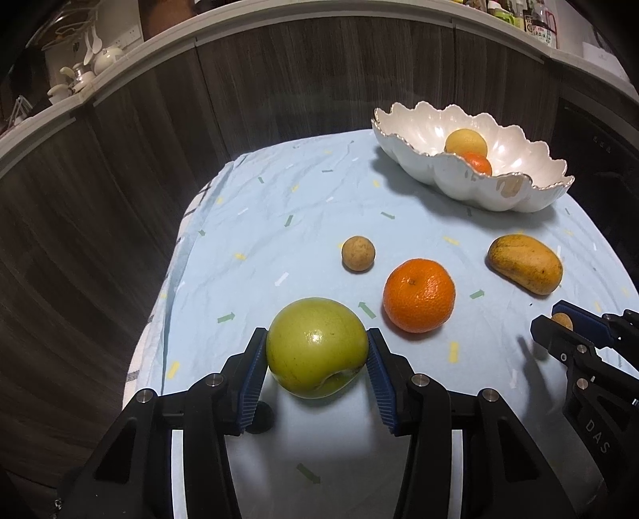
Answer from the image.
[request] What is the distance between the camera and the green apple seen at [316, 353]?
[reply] 9 cm
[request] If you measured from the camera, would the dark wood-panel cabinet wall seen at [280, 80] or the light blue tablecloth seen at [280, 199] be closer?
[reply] the light blue tablecloth
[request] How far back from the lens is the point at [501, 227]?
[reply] 20 cm
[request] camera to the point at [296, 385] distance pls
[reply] 9 cm
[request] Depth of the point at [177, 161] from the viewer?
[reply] 53 cm
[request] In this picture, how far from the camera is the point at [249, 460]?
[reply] 11 cm
